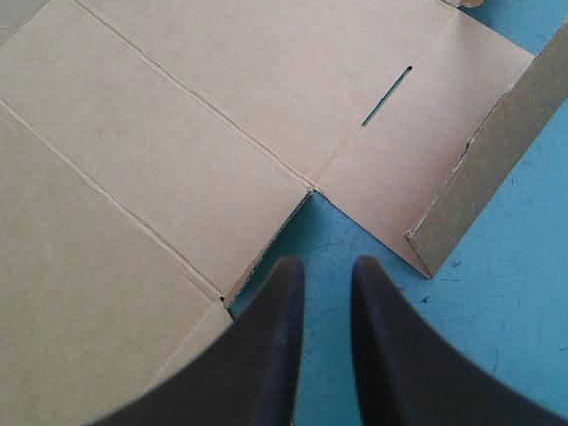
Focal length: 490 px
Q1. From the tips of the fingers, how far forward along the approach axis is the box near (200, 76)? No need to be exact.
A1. 11 inches in the pointing direction.

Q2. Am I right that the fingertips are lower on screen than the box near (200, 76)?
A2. Yes.

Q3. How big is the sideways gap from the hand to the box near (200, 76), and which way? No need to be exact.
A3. Roughly 4 inches to the left for the box near (200, 76).

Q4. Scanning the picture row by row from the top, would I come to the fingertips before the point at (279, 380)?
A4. Yes.

